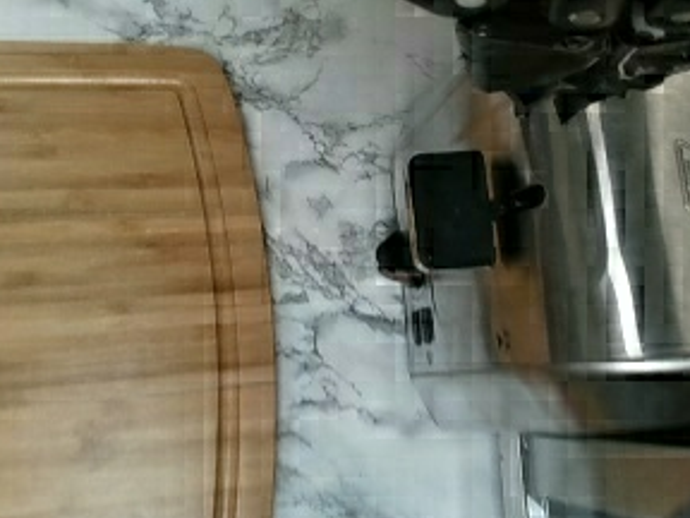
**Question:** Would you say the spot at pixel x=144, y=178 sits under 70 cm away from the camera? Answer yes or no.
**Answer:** yes

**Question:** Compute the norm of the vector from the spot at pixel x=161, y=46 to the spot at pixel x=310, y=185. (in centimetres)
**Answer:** 9.9 cm

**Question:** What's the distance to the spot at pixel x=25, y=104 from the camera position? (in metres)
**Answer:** 0.357 m

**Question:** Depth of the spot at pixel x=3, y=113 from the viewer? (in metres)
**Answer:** 0.355 m

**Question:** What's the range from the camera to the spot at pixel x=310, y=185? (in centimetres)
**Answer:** 39.3 cm

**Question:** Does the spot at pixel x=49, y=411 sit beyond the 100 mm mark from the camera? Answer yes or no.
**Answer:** yes

